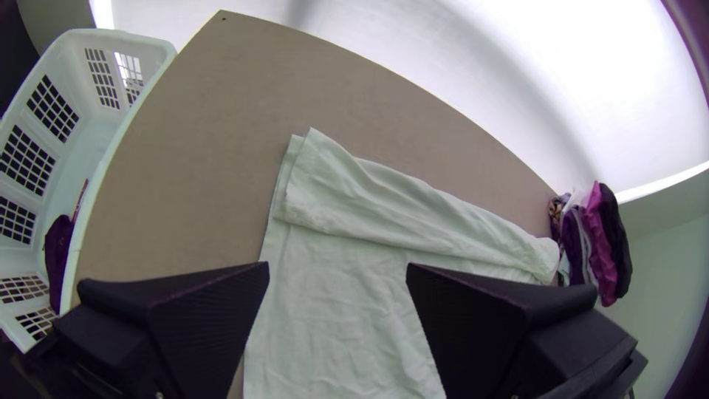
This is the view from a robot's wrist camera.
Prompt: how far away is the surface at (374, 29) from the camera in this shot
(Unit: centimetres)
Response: 39.9 centimetres

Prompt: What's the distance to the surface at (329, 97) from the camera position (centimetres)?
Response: 34.4 centimetres

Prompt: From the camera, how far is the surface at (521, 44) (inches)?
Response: 12.3 inches

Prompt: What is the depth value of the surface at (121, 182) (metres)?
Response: 0.220 metres

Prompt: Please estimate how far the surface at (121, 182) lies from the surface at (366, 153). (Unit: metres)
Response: 0.322 metres

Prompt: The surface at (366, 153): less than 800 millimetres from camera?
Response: yep

